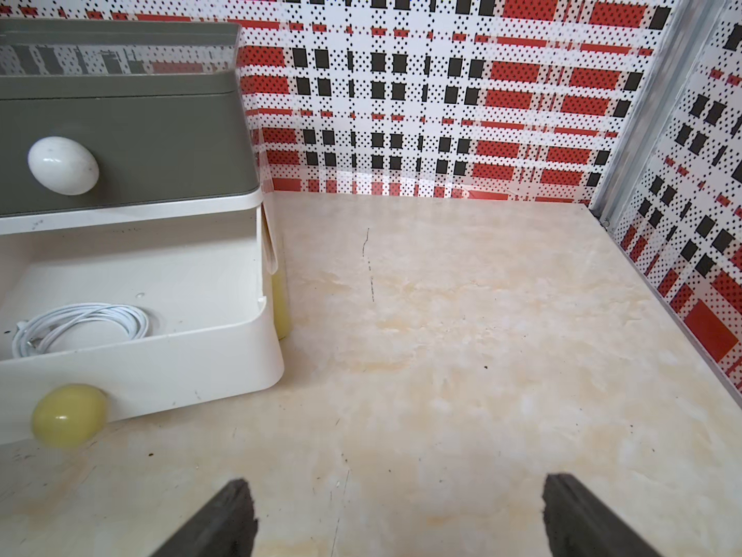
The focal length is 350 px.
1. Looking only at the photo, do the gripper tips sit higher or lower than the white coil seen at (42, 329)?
lower
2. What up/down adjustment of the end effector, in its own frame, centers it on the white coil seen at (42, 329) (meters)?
down 0.027 m
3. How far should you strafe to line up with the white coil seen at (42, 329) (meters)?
left 0.234 m
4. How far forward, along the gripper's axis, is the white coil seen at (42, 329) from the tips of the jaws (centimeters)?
about 13.2 cm
